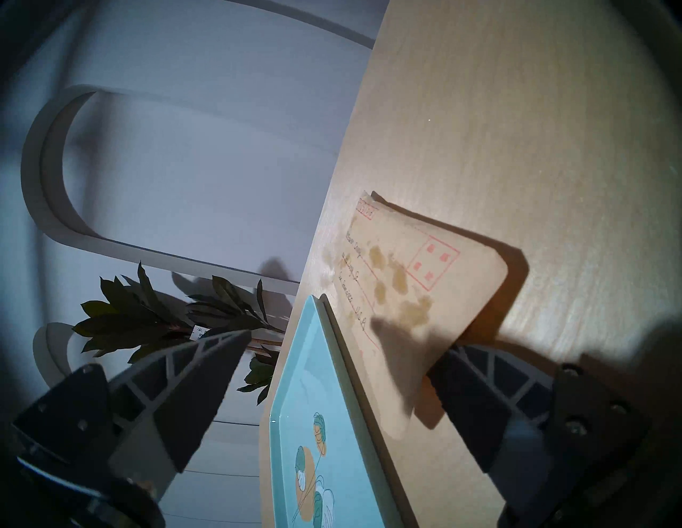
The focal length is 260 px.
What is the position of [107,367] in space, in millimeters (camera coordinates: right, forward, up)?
(-1569, 1491, -724)

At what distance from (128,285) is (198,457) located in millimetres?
1459

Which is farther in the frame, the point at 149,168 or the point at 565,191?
the point at 149,168

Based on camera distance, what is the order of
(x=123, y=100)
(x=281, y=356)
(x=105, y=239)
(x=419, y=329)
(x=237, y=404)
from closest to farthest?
(x=419, y=329) → (x=281, y=356) → (x=123, y=100) → (x=105, y=239) → (x=237, y=404)

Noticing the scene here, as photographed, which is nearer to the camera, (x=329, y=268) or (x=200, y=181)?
(x=329, y=268)

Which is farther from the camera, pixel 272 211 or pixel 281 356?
pixel 272 211

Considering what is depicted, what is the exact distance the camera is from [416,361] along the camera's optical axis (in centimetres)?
10.3

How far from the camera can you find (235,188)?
1356 millimetres

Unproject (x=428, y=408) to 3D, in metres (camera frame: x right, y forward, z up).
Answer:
(0.045, 0.119, -0.071)

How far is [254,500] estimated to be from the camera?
1.698 m

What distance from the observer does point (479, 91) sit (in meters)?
0.130

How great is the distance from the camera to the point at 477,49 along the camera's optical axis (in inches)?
5.29

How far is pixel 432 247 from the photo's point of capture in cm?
11.4

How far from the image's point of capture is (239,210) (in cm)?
140.0

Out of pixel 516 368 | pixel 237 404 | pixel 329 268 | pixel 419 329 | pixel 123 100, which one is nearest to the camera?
pixel 516 368

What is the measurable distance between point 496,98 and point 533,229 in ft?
0.252

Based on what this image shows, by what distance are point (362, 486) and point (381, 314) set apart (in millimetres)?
112

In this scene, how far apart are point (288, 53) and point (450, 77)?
1.248 metres

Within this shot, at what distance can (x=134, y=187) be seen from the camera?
1238mm

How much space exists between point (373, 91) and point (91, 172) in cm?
163.3

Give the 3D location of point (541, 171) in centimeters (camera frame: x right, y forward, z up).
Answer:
(8.0, 9.0, 3.6)

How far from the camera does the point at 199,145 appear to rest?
124.4 centimetres

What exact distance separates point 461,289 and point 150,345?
1.385 m
